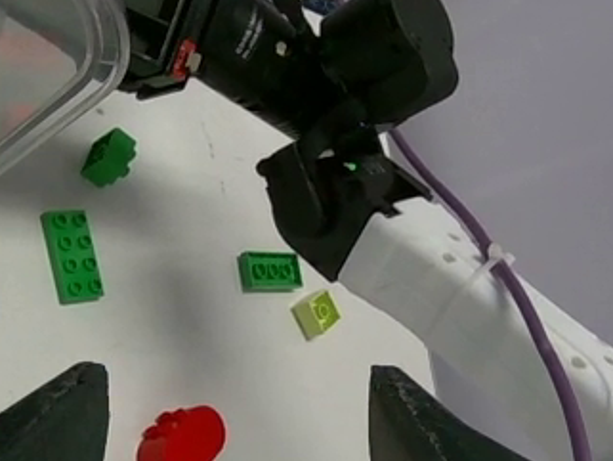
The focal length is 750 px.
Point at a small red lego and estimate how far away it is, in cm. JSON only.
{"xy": [176, 450], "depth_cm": 51.6}
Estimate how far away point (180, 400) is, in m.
0.57
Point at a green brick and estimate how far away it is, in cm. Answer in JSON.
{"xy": [67, 230], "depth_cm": 52.3}
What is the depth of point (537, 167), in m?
0.80
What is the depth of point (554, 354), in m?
0.37
